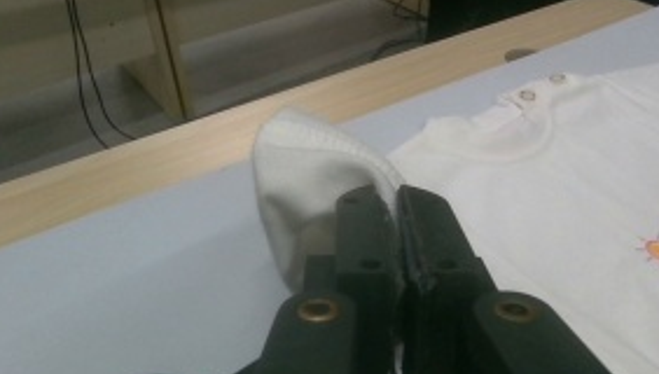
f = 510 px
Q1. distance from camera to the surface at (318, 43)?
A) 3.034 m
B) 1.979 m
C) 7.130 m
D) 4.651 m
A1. B

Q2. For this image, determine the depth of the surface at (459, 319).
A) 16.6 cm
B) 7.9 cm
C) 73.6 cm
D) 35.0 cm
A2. B

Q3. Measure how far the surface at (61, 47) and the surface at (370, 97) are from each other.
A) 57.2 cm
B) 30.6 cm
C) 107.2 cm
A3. C

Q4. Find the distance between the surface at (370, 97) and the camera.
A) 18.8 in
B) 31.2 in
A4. A

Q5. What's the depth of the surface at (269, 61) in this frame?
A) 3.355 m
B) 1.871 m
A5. B

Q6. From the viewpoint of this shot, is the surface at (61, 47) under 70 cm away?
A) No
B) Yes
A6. A

